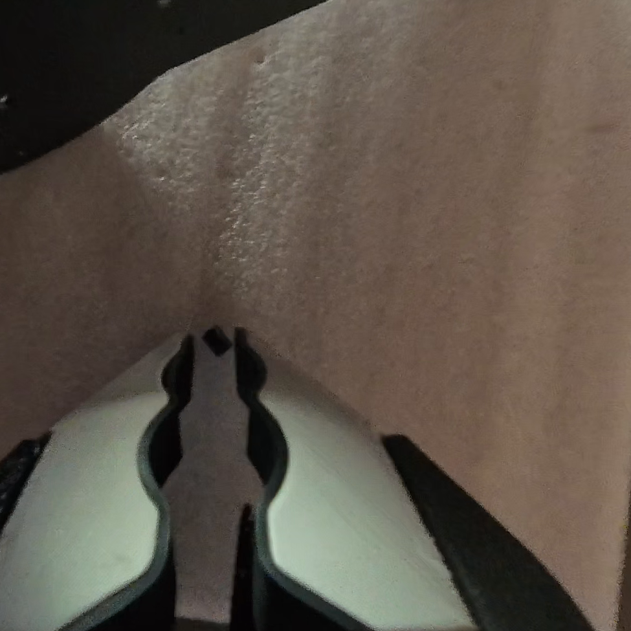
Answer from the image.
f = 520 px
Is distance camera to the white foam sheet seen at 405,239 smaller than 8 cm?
no
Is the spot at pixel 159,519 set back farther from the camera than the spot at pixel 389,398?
no
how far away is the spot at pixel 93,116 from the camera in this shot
about 15.8 cm
